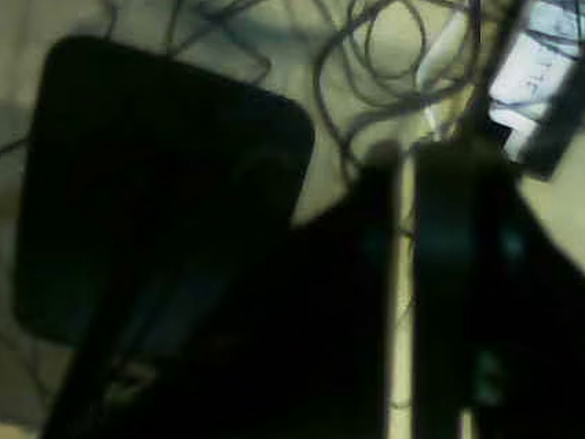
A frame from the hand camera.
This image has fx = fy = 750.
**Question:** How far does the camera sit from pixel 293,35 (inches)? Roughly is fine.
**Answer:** 27 inches

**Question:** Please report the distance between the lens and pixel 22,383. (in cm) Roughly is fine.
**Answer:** 96 centimetres

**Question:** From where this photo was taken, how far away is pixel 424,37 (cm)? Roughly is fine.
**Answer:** 66 centimetres

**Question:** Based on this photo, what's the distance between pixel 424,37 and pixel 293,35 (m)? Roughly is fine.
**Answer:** 0.12 metres

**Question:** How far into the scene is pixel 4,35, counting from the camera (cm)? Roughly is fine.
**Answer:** 73 centimetres

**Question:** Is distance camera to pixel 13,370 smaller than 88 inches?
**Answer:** yep

